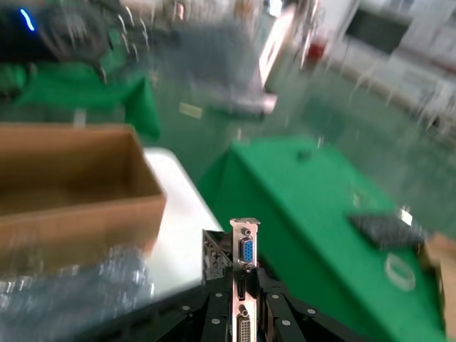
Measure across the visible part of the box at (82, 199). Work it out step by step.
Actual size ~ 27.4 cm
Endpoints: (82, 128), (82, 264)
Apparent size = 264 - 128 = 136 px
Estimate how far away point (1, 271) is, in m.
0.419
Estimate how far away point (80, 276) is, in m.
0.487
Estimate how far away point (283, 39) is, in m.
2.926
